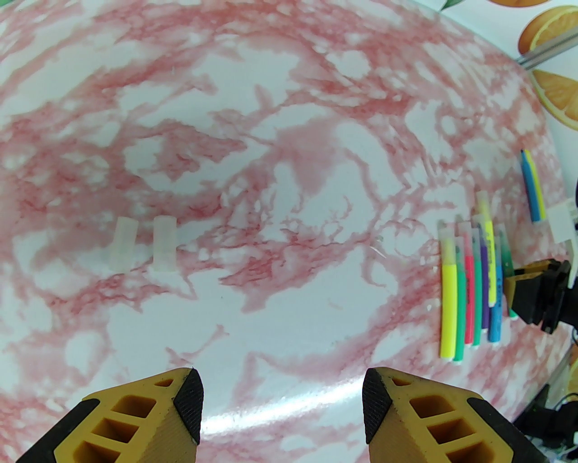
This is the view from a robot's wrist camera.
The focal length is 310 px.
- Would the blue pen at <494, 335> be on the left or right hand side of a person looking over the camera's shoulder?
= right
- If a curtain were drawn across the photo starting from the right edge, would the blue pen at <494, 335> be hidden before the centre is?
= yes
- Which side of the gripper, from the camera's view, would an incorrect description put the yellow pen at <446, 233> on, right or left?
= left
